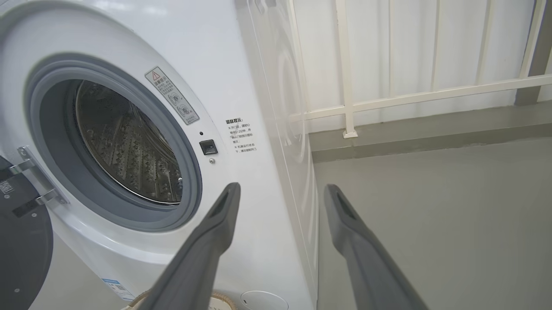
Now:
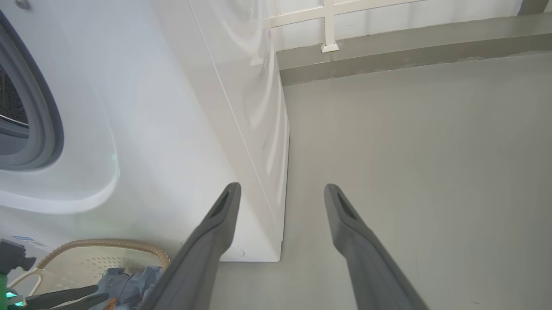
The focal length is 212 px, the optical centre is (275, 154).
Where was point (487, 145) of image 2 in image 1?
[491, 224]
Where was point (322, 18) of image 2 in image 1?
[343, 114]
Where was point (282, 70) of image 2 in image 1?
[313, 152]
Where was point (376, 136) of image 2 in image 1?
[394, 212]
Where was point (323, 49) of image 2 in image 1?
[345, 135]
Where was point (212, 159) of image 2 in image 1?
[288, 233]
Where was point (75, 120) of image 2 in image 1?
[209, 205]
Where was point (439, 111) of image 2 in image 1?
[448, 192]
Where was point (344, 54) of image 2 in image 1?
[362, 140]
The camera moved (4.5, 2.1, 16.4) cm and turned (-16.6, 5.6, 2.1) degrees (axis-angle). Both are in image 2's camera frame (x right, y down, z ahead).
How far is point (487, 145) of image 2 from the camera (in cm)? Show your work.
In image 1: (491, 224)
Lens distortion: too large to triangulate
Depth by eye ~ 47.5 cm
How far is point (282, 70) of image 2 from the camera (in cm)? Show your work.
In image 1: (313, 152)
Lens distortion: small
Without the rotation = (313, 152) rotated by (16.6, -5.6, -2.1) degrees = (292, 88)
Parallax in y = 88 - 70 = 18 px
Pixels from centre = 88 - 154 = -66 px
Depth = (focal length * move down - pixels from centre * move ahead) / parallax = (212 * 2.1 - (-66) * 16.4) / 18 = (445.2 - (-1082.4)) / 18 = 1527.6 / 18 = 84.9 cm
